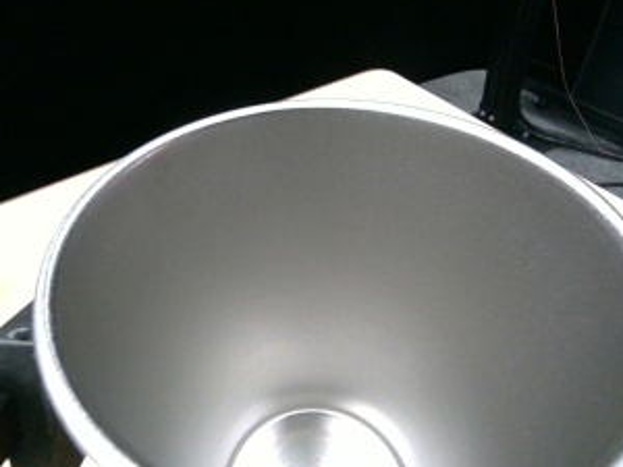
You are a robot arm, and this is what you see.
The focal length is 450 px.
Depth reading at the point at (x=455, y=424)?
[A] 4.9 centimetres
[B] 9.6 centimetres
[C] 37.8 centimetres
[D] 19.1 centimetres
B

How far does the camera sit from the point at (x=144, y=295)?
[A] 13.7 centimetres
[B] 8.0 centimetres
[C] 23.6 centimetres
B

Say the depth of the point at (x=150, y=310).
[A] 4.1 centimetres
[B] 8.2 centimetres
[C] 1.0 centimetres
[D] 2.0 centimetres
B

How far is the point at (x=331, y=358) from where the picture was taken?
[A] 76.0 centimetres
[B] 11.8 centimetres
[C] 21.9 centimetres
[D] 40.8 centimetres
B

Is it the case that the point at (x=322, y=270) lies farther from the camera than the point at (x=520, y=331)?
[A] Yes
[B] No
A

